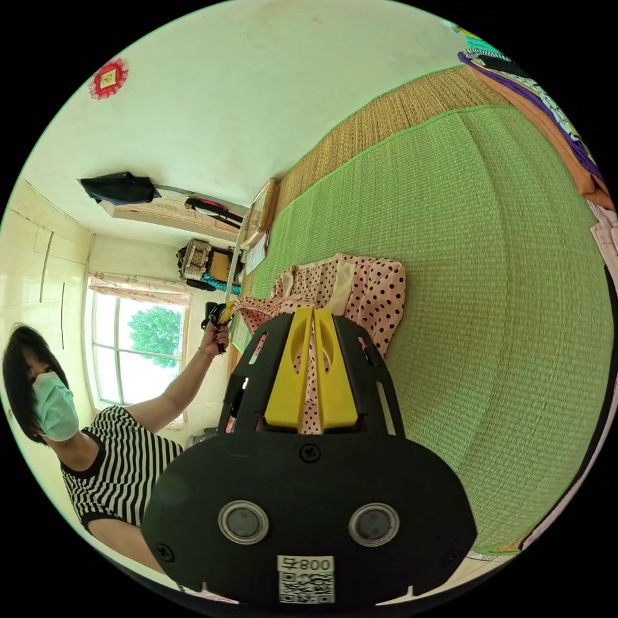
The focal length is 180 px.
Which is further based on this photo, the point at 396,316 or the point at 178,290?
the point at 178,290

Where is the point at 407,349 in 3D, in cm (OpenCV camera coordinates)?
(14.8, 5.5, 25.2)

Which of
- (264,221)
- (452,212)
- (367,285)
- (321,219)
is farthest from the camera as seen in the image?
(264,221)

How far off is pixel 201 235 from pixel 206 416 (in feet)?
11.80

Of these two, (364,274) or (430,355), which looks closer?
(430,355)

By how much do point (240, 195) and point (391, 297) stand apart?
135.7cm

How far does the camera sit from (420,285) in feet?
0.81

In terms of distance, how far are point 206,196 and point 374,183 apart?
1.38 meters

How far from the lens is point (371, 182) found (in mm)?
349

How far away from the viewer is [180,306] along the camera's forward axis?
9.116 feet

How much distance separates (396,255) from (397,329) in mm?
130

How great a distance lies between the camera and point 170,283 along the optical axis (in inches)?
100.16

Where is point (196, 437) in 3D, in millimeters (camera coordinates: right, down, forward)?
(-2599, 2774, 3012)

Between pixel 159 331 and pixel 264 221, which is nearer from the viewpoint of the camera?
pixel 264 221

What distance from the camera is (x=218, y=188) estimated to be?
1004 mm

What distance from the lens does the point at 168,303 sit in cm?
257.6

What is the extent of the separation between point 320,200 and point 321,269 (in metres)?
0.25

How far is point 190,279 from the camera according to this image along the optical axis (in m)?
2.59

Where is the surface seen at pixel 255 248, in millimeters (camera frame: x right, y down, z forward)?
(-344, -404, 1036)

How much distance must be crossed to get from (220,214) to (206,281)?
5.215 feet

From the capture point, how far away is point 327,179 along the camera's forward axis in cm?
49.6

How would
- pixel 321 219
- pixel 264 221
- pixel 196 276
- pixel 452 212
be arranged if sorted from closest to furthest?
pixel 452 212 → pixel 321 219 → pixel 264 221 → pixel 196 276

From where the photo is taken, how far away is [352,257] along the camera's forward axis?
0.37 metres
